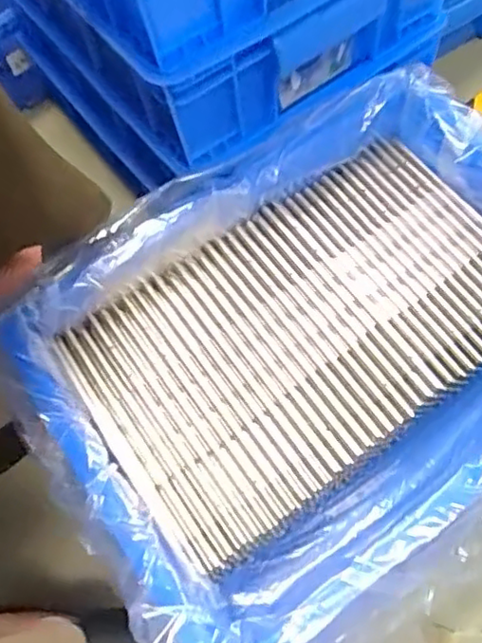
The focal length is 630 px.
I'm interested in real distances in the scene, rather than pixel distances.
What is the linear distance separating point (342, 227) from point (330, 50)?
14.6cm

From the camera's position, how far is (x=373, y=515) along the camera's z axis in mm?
485

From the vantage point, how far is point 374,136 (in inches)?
21.89

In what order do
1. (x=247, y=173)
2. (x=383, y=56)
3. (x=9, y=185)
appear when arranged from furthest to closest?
1. (x=383, y=56)
2. (x=247, y=173)
3. (x=9, y=185)

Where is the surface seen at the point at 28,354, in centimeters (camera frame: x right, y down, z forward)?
(-14.5, 2.3, 45.6)

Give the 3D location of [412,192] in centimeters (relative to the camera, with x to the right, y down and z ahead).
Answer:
(15.3, -11.5, 54.3)

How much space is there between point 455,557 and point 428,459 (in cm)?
7.6

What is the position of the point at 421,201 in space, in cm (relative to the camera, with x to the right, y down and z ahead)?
(16.0, -10.6, 53.8)

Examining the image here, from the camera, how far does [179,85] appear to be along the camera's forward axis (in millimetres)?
447

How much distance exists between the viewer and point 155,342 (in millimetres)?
503

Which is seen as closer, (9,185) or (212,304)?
(9,185)

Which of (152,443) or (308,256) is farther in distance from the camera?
(308,256)

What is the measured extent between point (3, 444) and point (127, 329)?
0.25 metres

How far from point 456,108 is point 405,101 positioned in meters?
0.05

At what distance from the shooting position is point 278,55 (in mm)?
478

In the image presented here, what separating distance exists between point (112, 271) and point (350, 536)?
273mm

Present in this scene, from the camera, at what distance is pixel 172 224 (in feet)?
1.62

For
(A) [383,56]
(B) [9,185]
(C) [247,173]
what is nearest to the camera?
(B) [9,185]

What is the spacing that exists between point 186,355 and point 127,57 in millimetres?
217

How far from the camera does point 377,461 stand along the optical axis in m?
0.50

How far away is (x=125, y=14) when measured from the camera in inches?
16.46

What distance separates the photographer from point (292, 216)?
54.3 cm
